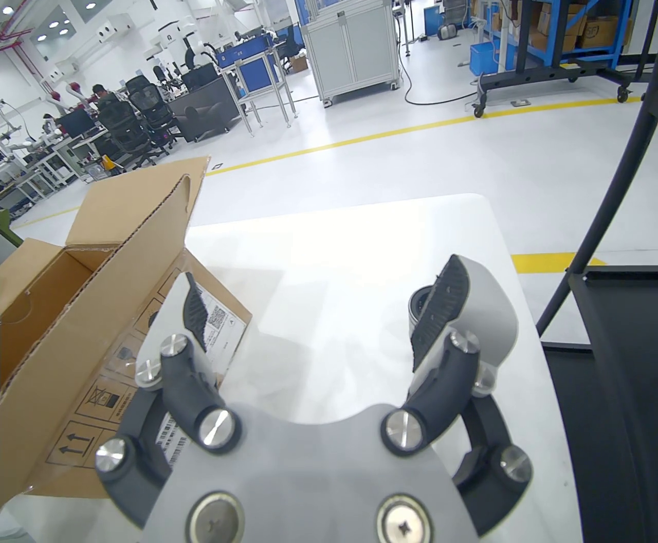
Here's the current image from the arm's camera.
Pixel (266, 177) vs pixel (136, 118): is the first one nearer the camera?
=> yes
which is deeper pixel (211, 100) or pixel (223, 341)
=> pixel (211, 100)
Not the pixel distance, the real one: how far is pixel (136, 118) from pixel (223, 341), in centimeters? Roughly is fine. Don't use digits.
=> four hundred forty-five centimetres
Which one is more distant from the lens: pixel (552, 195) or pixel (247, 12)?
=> pixel (247, 12)
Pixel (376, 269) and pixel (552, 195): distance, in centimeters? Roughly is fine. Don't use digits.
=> one hundred thirty-two centimetres
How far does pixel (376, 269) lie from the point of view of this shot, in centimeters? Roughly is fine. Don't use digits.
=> thirty-seven centimetres
